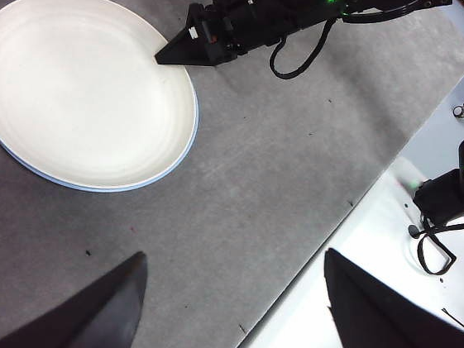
What is the white plate at x=83, y=88's position relative to the fingertips, in the tool frame?

6.3 inches to the left, then 0.6 inches up, then 11.4 inches forward

Please say if the blue plate at x=183, y=156 is on the left or right of the tool.

Left

Robot self-check: advance 6 inches in gripper direction; still short of the blue plate at x=183, y=156?

Yes

